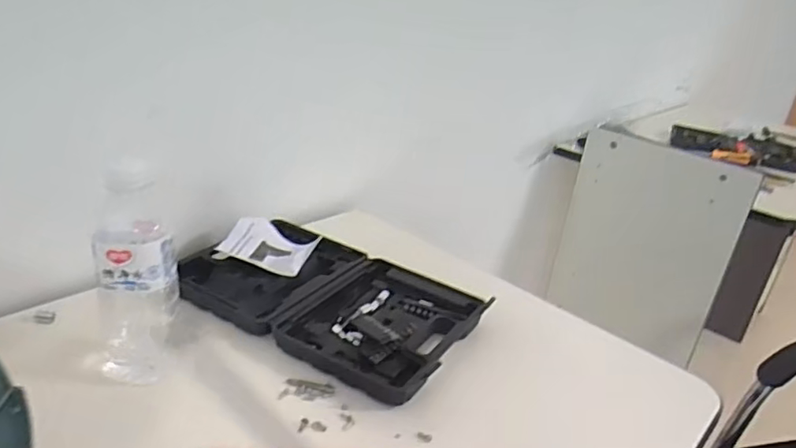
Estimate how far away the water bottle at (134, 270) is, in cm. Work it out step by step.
Edges: (126, 157), (144, 384)
Physical span: about 20.9 cm
Span in pixels = sqrt((144 - 126)^2 + (384 - 157)^2) = 228 px
Focal length: about 580 px
Distance from the camera = focal length * physical span / span in pixels = 580 * 20.9 / 228 = 53.2 cm
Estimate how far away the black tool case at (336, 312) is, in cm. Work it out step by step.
Edges: (177, 264), (441, 363)
Physical span: about 33.6 cm
Span in pixels = sqrt((441 - 177)^2 + (363 - 264)^2) = 282 px
Distance from the camera = focal length * physical span / span in pixels = 580 * 33.6 / 282 = 69.1 cm
